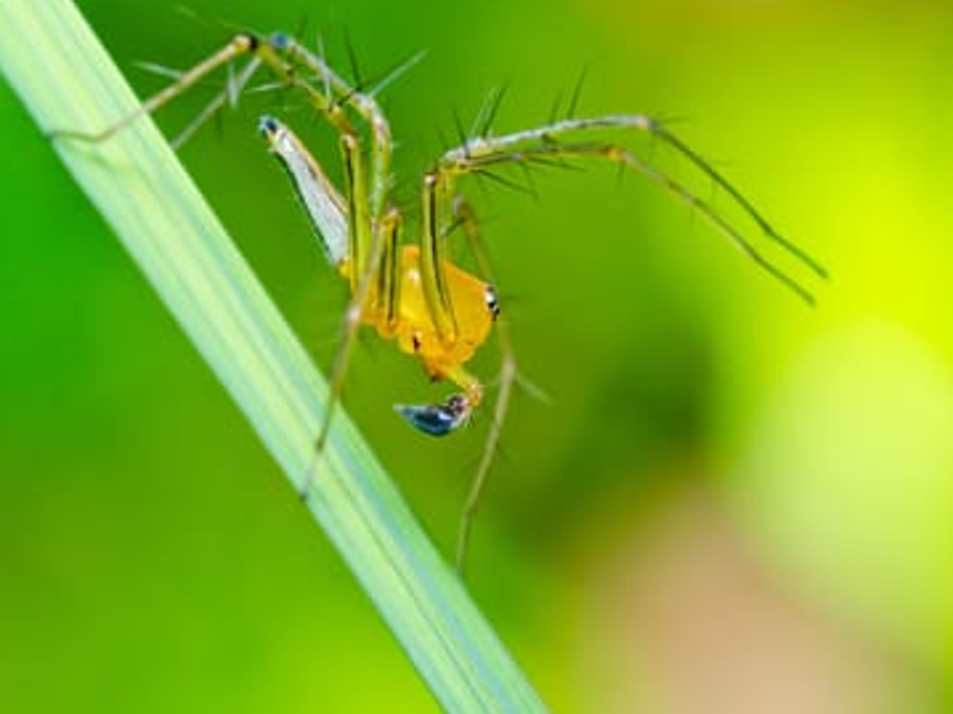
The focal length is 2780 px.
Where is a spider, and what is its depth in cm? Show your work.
Position in the image: (426, 266)
Endpoints: (54, 134), (813, 298)
Span in the image = √((813 − 54)² + (298 − 134)²) = 777 px
Physical span ≈ 2.0 cm
Distance = focal length × physical span ÷ span in the image = 2780 × 2.0 ÷ 777 = 7.2 cm
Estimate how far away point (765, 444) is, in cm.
9.2
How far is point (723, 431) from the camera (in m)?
0.093
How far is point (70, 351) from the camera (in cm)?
9.0
